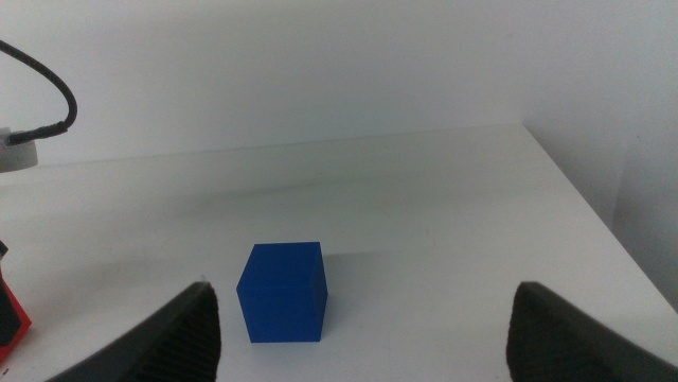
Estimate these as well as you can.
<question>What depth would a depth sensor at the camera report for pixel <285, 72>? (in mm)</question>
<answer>~597 millimetres</answer>
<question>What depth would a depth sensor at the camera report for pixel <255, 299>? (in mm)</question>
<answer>~311 millimetres</answer>
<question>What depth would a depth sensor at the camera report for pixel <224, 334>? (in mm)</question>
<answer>~348 millimetres</answer>
